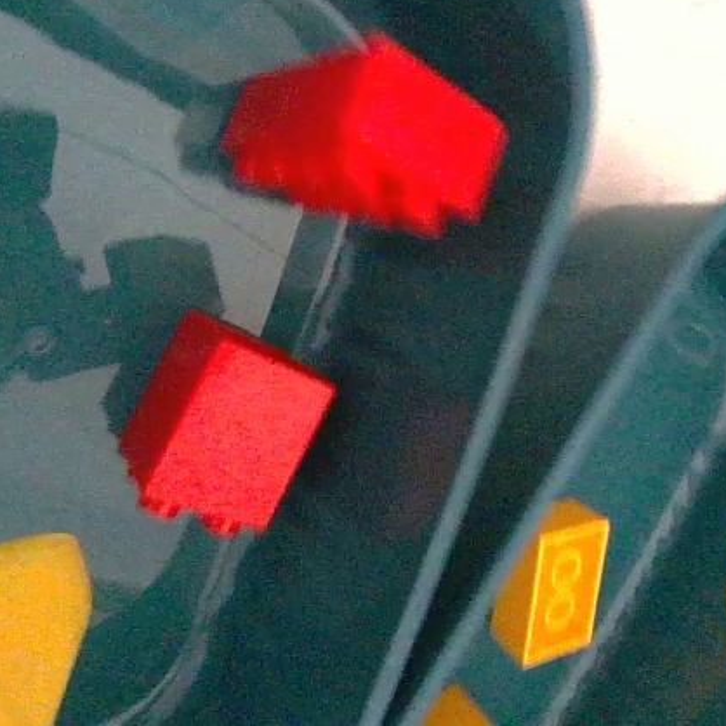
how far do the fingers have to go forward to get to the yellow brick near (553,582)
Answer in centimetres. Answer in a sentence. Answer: Moving straight along its axis, the tool tip reaches the level of the yellow brick near (553,582) after 10.2 cm.
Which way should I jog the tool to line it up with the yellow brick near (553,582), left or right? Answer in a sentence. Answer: The side of the gripper that the yellow brick near (553,582) is on is the right.
